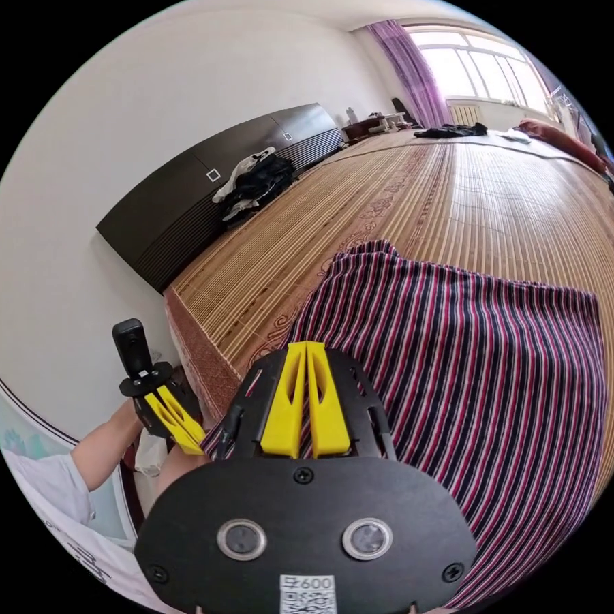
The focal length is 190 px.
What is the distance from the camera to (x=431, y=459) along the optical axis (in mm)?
116

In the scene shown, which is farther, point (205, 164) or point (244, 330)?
point (205, 164)

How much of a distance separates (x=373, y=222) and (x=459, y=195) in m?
0.269

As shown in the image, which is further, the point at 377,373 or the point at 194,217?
the point at 194,217

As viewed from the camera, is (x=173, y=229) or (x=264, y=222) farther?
(x=173, y=229)

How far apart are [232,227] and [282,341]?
1.351 metres

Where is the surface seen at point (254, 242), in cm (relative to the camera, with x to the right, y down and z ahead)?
(-22.5, -27.7, 79.6)

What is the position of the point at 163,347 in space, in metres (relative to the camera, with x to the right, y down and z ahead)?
(-1.439, 0.376, 1.593)

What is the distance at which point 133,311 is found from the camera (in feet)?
4.410

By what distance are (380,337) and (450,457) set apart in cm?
15.4

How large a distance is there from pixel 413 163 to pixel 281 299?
33.53 inches

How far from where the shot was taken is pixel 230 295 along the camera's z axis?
1.899 ft

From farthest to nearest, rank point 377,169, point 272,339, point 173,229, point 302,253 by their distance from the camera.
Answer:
1. point 173,229
2. point 377,169
3. point 302,253
4. point 272,339

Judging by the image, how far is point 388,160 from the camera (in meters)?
0.814

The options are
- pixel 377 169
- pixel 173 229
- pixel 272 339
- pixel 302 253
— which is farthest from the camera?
pixel 173 229

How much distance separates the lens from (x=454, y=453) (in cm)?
11.0

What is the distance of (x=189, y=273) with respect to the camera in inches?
43.12

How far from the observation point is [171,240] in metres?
1.352

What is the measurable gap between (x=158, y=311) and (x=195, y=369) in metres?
1.556

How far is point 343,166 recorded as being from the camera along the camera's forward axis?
3.470 feet

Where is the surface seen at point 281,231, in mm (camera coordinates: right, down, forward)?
(-98, -295, 723)

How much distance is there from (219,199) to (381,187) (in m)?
1.264

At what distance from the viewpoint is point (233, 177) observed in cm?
114.2
